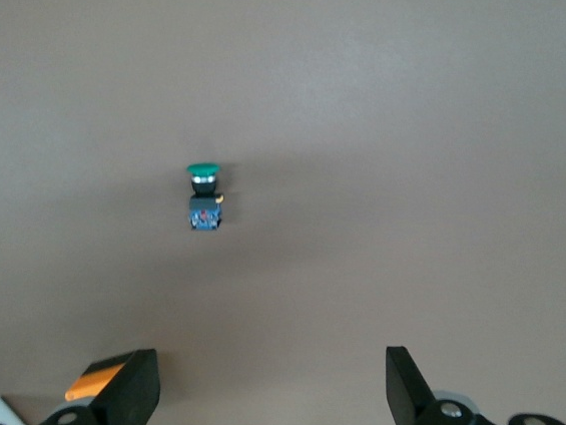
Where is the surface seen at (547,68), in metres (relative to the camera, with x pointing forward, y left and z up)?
(0.448, -0.317, 0.172)

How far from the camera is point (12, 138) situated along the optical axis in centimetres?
48.7

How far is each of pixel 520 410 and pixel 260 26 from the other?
2.124 feet

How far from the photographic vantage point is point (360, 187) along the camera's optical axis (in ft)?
1.605

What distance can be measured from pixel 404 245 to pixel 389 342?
0.144m

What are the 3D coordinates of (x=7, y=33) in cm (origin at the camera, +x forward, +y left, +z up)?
(45.9, 31.9, 20.7)

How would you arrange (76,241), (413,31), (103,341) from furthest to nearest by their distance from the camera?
(103,341) → (76,241) → (413,31)

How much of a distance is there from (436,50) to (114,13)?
1.234 feet

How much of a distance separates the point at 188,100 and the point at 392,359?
0.403m

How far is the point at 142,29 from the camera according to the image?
17.83 inches

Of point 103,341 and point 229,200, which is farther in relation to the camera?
point 103,341

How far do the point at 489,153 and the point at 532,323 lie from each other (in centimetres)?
25.2

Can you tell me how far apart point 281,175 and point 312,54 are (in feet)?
0.486

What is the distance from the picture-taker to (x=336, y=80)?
0.460m

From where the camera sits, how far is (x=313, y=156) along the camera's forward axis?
482mm

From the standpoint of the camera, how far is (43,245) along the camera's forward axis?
0.518 m

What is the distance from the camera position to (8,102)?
477mm

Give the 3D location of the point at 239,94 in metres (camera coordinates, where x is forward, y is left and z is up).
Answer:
(0.467, 0.051, 0.141)

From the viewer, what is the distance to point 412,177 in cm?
48.4

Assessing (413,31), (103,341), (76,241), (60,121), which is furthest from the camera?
(103,341)

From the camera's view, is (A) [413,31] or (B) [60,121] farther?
(B) [60,121]

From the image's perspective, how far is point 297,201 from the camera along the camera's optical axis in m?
0.496
